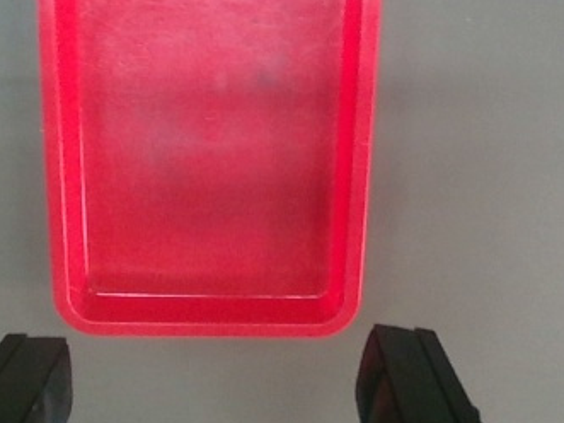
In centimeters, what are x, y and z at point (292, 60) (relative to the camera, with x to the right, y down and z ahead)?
(0.8, -12.6, 54.0)

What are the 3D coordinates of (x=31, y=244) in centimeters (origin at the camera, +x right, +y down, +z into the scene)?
(-22.3, 2.9, 58.5)

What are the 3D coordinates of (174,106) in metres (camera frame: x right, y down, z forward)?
(-0.091, -0.089, 0.548)

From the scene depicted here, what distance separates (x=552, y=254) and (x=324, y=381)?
9.54 inches

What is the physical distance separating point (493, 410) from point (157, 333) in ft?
1.108

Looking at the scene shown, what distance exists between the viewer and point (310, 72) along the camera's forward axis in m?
0.545

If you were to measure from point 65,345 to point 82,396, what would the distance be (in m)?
0.451

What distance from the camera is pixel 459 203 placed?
0.594 metres

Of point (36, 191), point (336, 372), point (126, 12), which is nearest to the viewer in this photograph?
point (126, 12)

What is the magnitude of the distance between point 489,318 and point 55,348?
49.7cm

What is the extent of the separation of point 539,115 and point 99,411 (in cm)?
48.8

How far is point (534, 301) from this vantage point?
24.89 inches

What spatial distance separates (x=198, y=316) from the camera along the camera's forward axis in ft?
1.949

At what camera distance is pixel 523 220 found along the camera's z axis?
23.76 inches

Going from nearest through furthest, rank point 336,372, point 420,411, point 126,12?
point 420,411, point 126,12, point 336,372

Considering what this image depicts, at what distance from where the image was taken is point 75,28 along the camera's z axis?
51.9cm

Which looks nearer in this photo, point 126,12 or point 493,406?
point 126,12

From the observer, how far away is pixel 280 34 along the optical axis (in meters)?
0.532

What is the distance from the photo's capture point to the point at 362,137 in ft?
1.768

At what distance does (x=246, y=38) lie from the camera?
1.744ft

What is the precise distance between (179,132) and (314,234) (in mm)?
150

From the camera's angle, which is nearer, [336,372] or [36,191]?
[36,191]

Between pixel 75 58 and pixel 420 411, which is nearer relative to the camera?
pixel 420 411
